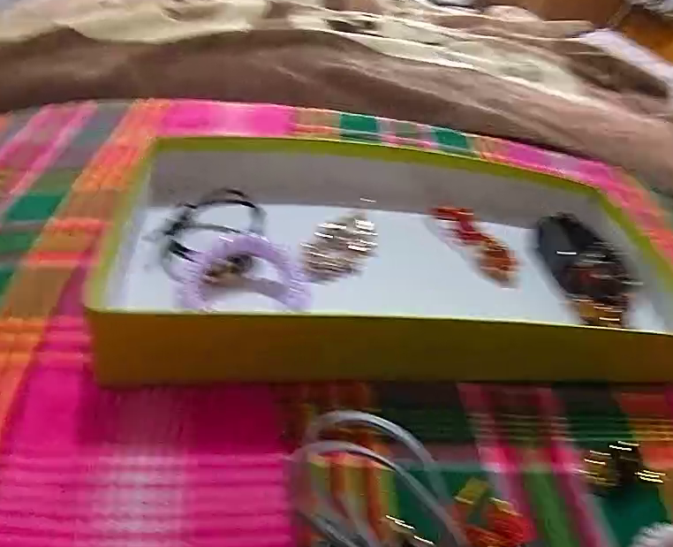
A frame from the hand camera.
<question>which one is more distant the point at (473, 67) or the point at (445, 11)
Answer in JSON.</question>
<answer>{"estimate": "point at (445, 11)"}</answer>
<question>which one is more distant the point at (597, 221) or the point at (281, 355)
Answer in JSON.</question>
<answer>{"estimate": "point at (597, 221)"}</answer>
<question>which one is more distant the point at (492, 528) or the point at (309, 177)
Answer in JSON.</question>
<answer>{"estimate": "point at (309, 177)"}</answer>
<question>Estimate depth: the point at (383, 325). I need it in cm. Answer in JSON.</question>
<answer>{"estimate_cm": 17.8}</answer>
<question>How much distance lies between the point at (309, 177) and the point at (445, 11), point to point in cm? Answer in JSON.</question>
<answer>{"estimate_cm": 131.3}</answer>
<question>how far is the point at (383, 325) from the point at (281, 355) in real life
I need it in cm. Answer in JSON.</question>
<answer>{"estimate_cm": 3.6}</answer>
